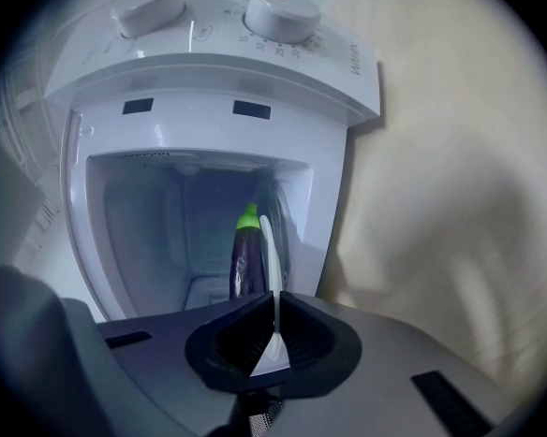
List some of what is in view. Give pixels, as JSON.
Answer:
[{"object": "dark purple eggplant", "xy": [248, 257]}, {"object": "white plate", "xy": [273, 264]}]

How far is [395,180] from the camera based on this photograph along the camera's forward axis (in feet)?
0.30

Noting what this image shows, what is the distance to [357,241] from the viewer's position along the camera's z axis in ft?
0.42

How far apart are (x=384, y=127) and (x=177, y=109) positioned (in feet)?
0.53

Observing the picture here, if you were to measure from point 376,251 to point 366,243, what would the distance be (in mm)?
13

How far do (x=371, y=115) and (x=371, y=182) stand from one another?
0.193 feet

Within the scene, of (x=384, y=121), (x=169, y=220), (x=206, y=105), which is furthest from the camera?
(x=169, y=220)

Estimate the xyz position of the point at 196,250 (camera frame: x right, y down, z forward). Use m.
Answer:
(-0.204, 0.083, 0.343)

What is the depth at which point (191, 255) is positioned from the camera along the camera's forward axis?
0.34 m

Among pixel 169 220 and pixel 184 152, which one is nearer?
pixel 184 152

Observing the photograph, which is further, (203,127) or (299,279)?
(299,279)

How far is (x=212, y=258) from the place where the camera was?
365mm

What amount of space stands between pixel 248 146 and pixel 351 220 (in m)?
0.12

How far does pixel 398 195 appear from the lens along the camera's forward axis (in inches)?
3.52

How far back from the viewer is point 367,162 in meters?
0.12

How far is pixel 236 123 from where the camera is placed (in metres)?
0.08

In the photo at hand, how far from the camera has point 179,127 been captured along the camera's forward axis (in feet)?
0.24

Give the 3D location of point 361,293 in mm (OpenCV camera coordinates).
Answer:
(86, 74, 116)
